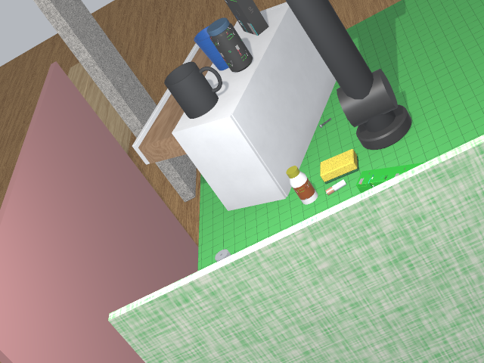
Operator: In the actual world, the point at (376,1) is how far from the jar @ (229,44)? No need to be exact. Reply in plain English.
Robot: Looks like 2.3 metres.
Operator: Give the depth of the sponge @ (339,166) relative to the camera. No need to be exact. Reply in plain English.
Robot: Estimated at 2.2 metres.
Operator: how far away is the jar @ (229,44) from the camera in this shot
No need to be exact. Reply in plain English.
Robot: 2.3 metres, roughly.
Operator: Is the gap between the camera and the bottle @ (302,185) smaller than 1 metre? (Y/N)
Robot: N
Operator: Report the point-to-point distance between the bottle @ (302,185) and the sponge @ (339,166). No need to be exact. Reply in plain English.
Robot: They're about 0.1 metres apart.
